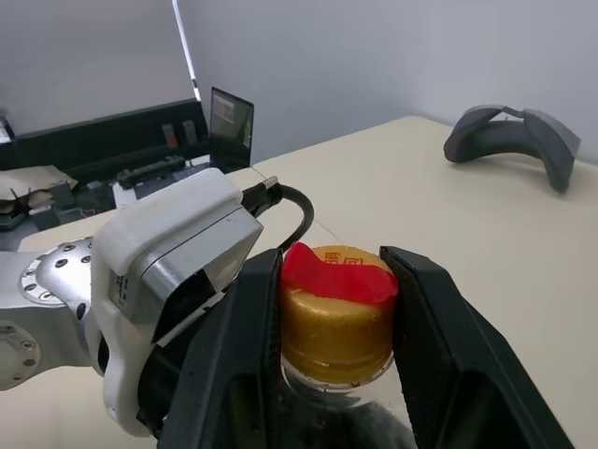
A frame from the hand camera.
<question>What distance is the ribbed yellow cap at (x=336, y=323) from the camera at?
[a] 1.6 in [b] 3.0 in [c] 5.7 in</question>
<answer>b</answer>
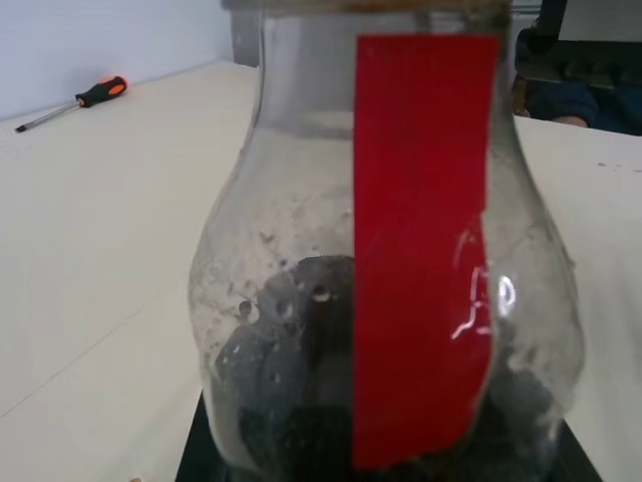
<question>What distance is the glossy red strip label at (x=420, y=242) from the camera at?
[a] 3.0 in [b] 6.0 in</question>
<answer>a</answer>
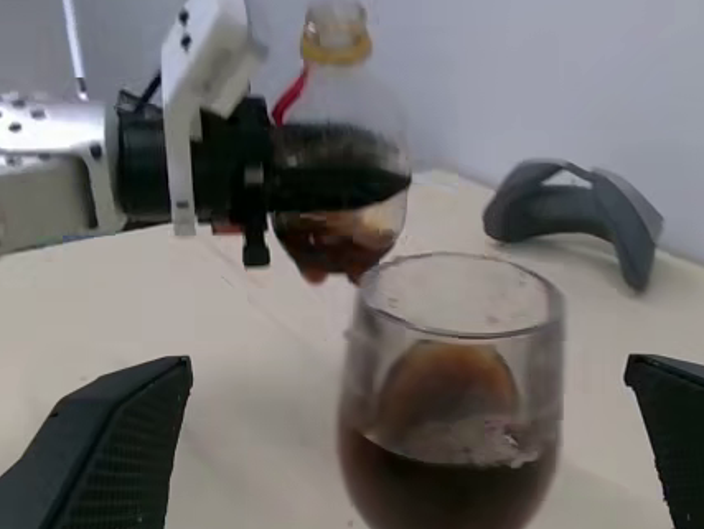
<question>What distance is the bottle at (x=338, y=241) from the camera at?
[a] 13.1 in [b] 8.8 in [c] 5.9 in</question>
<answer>a</answer>
